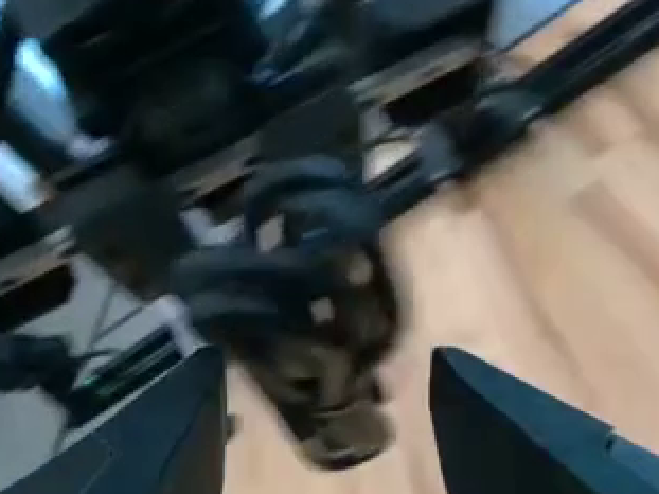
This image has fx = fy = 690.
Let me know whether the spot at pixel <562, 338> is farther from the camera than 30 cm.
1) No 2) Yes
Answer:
2
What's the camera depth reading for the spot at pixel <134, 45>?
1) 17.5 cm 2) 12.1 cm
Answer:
1
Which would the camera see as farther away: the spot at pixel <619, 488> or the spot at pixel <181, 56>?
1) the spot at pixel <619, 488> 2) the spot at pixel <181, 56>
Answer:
2
